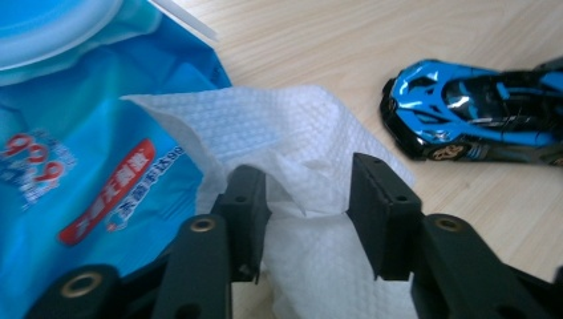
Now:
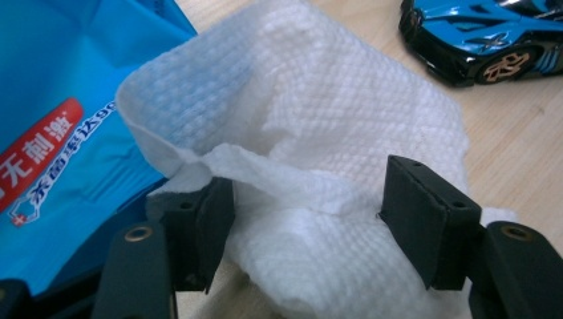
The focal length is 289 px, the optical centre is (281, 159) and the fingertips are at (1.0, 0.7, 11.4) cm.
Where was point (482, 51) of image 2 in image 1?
[433, 140]
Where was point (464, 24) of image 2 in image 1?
[424, 117]
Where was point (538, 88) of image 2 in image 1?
[468, 169]
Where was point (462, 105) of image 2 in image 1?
[417, 174]
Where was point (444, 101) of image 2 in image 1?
[404, 167]
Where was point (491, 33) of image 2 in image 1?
[440, 129]
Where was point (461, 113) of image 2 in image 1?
[415, 179]
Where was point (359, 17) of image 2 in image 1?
[352, 91]
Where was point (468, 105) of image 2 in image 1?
[420, 174]
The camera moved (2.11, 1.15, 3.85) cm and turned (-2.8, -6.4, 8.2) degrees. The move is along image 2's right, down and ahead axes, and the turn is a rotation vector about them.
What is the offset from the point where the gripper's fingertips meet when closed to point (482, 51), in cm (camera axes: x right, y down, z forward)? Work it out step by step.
Same point in image 1: (433, 140)
Lens distortion: small
With the camera's turn undone = (433, 140) rotated by (2.8, 6.4, -8.2) degrees = (472, 98)
Disparity in y = 98 − 51 = 47 px
Pixels from centre = 98 − 159 = -61 px
Depth = (focal length × move down − pixels from centre × move ahead) / disparity = (289 × 1.15 − (-61) × 3.85) / 47 = (332.35 − (-234.85)) / 47 = 567.2 / 47 = 12.1 cm
Right of the camera = (x − centre x) × depth / focal length = (482 − 281) × 12.1 / 289 = 8.4 cm
Down from the camera = (y − centre y) × depth / focal length = (51 − 159) × 12.1 / 289 = -4.5 cm
Offset = (right, down, depth) − fingertips = (8.4, -4.5, 12.1) − (1.0, 0.7, 11.4) = (7.4, -5.2, 0.7) cm
Would the fingertips close on that exact spot? no
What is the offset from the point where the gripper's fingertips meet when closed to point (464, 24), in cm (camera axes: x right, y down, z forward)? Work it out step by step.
Same point in image 1: (424, 117)
Lens distortion: small
With the camera's turn undone = (424, 117) rotated by (2.8, 6.4, -8.2) degrees = (459, 75)
Disparity in y = 75 − 24 = 51 px
Pixels from centre = 75 − 159 = -84 px
Depth = (focal length × move down − pixels from centre × move ahead) / disparity = (289 × 1.15 − (-84) × 3.85) / 51 = (332.35 − (-323.4)) / 51 = 655.75 / 51 = 12.9 cm
Right of the camera ≈ 8.3 cm
Down from the camera ≈ -6.1 cm
Offset = (right, down, depth) − fingertips = (8.3, -6.1, 12.9) − (1.0, 0.7, 11.4) = (7.3, -6.8, 1.5) cm
Would the fingertips close on that exact spot? no
